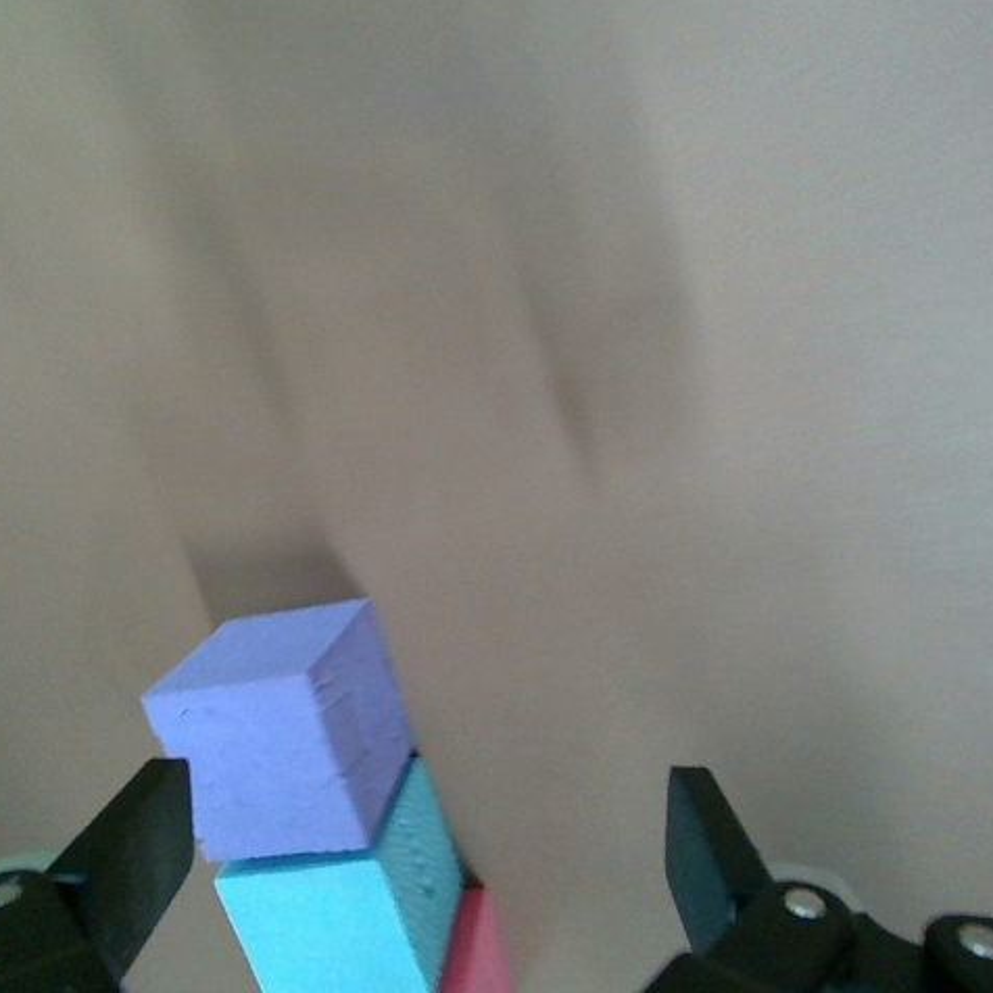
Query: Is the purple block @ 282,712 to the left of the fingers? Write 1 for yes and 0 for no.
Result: 1
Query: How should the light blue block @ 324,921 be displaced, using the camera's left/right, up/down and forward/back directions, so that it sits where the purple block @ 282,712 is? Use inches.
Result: 0.3 to the left, 2.8 up and 0.7 back
